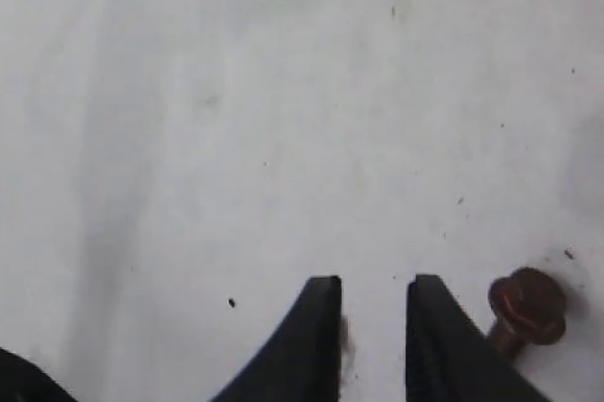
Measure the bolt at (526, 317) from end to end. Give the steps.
Real size ≈ 1.8 cm
Opposite edges: (526, 345), (528, 268)
Apparent size = √((528 - 526)² + (345 - 268)²) = 77 px
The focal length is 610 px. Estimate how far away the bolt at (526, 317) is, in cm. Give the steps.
Distance from the camera = focal length · real size / apparent size = 610 · 1.8 / 77 = 14.3 cm
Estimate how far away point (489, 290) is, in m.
0.158
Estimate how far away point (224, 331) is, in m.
0.263
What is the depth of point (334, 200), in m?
0.215
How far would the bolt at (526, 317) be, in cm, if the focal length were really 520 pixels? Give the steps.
Distance from the camera = focal length · real size / apparent size = 520 · 1.8 / 77 = 12.2 cm
